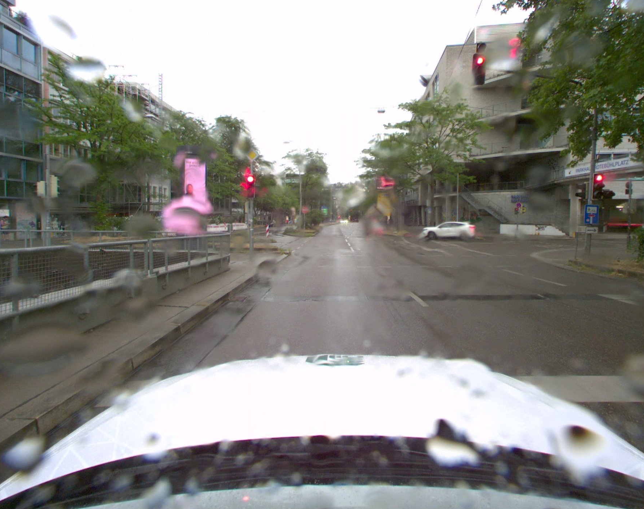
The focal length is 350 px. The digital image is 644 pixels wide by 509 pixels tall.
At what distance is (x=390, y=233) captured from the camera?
37.9 m

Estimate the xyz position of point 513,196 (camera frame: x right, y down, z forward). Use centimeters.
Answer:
(2129, -638, 3804)

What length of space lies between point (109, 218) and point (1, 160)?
918 centimetres

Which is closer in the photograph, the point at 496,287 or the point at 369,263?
the point at 496,287

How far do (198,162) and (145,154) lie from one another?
16.1m

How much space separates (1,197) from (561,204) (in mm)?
48619

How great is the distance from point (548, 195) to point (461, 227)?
589 inches

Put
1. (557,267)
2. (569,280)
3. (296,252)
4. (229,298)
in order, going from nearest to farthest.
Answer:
(229,298), (569,280), (557,267), (296,252)

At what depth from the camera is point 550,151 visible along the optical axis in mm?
35191

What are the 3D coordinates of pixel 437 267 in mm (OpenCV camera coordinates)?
(3942, 390, 11983)

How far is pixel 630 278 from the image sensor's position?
9031mm

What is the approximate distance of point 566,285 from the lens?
27.1 ft

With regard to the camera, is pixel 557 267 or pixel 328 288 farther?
pixel 557 267

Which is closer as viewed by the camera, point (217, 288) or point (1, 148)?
point (217, 288)

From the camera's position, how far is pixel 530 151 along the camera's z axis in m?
35.3

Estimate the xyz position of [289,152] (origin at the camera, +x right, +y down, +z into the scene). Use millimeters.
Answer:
(-4402, -13569, 46330)

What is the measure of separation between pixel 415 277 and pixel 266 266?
4.73 metres

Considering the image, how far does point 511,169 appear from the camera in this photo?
1942 inches

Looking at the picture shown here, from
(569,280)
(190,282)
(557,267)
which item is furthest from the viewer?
(557,267)

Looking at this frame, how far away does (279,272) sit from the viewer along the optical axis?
36.0ft

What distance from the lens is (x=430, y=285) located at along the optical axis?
27.8 feet

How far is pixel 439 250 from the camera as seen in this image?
742 inches

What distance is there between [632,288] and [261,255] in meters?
12.6
